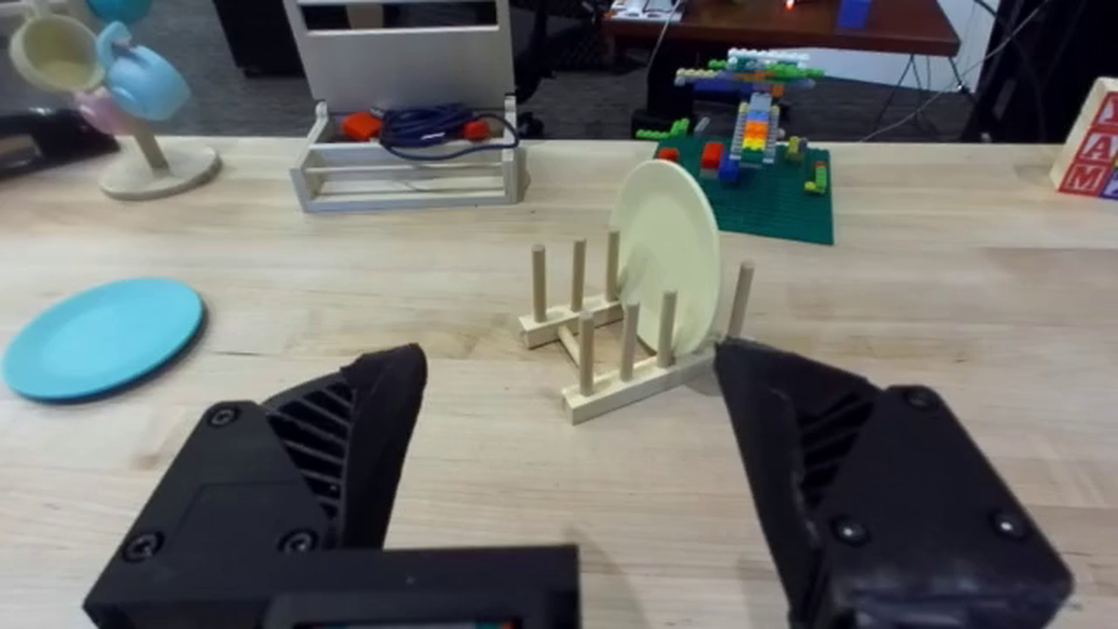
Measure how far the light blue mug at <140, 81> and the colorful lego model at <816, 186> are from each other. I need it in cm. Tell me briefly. Roughly 55.9 cm in a straight line.
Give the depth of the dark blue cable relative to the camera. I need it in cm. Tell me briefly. Maybe 55.0 cm.
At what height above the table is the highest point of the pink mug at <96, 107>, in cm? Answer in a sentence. It reaches 9.1 cm.
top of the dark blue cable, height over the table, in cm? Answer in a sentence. Its top is 5.6 cm up.
